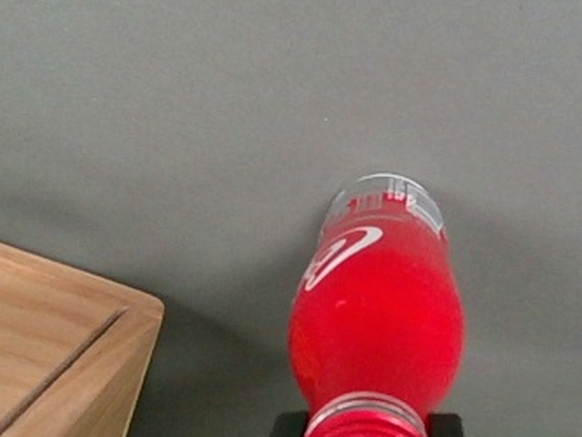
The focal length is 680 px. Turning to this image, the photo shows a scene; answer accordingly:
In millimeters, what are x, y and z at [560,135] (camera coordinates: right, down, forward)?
(117, -37, 281)

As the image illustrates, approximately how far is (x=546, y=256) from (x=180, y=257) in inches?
6.58

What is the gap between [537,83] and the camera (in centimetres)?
27.6

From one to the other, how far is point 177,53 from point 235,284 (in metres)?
0.105

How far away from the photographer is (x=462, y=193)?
29.3 centimetres

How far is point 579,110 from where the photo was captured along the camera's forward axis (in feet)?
0.909

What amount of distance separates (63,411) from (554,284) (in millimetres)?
210

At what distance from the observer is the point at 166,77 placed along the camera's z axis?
295mm

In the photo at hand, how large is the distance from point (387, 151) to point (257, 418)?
0.483 ft

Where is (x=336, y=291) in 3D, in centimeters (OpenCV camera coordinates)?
(1.2, 1.9, 17.7)

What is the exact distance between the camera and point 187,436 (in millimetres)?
344

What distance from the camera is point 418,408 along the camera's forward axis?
0.151m

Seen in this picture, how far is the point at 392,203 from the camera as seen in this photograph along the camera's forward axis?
237 mm

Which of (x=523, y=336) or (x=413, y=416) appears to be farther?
(x=523, y=336)

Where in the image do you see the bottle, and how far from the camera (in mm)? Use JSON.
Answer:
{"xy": [374, 315], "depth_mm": 168}

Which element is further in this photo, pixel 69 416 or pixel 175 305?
pixel 175 305

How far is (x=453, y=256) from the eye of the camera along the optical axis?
0.992 feet

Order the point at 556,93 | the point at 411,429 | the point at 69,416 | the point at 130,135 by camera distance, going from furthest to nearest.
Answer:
the point at 130,135, the point at 556,93, the point at 69,416, the point at 411,429
